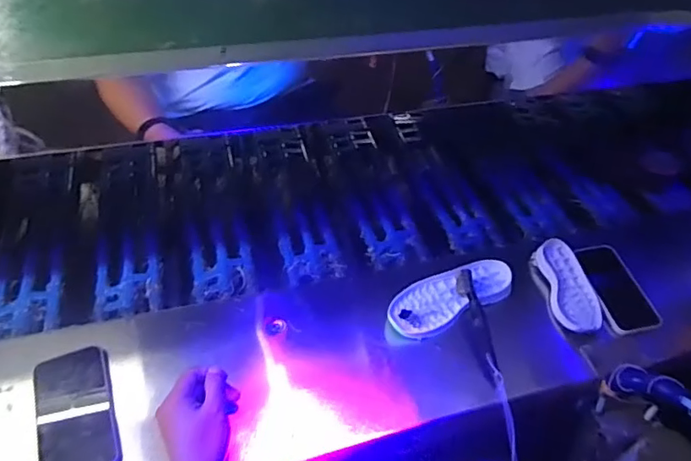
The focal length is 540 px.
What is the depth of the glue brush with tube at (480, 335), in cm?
73.6
